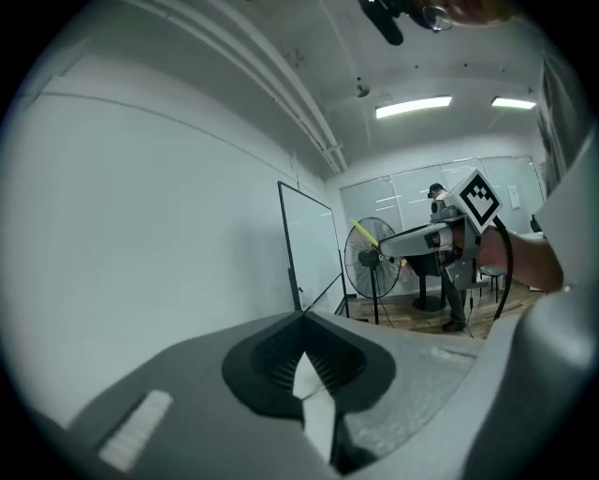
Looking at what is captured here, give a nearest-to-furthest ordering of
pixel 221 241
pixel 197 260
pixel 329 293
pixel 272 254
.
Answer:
pixel 197 260, pixel 221 241, pixel 272 254, pixel 329 293

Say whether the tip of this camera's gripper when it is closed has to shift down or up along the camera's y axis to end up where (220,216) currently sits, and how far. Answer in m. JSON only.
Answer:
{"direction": "up", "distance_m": 0.208}

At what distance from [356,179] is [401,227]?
126.9cm

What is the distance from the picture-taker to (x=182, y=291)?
1.788 ft

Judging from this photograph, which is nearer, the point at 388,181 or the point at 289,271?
the point at 289,271

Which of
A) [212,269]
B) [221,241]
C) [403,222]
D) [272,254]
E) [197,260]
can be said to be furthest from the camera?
[403,222]

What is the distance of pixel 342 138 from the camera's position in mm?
2650

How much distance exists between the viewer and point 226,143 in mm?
886

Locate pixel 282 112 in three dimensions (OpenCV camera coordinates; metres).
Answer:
(-0.306, -2.172, 1.901)

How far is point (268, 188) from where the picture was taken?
125.8 cm

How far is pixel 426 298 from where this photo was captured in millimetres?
1724

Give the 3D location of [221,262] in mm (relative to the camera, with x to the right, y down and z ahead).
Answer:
(-464, 124, 763)

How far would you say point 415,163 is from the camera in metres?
2.028

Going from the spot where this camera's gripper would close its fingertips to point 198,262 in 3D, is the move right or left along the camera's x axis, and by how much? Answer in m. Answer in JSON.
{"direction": "left", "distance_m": 0.541}

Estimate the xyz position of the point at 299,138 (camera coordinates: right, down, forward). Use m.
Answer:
(-0.022, -1.840, 2.204)

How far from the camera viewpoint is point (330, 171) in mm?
2841

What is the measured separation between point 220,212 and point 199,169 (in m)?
0.302

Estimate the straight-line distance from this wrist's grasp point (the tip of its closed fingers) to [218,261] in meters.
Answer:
0.802

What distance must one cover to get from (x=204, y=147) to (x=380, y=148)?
300.8cm

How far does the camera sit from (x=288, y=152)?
1.762m

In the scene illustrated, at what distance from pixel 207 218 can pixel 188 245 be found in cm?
19.0

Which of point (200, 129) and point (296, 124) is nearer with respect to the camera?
point (200, 129)

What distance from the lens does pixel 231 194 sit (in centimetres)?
89.9

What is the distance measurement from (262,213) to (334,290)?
1744mm

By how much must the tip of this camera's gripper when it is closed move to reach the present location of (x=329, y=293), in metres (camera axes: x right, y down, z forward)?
(0.440, 0.746, 1.923)

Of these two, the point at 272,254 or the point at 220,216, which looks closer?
the point at 220,216

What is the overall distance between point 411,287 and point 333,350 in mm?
3050
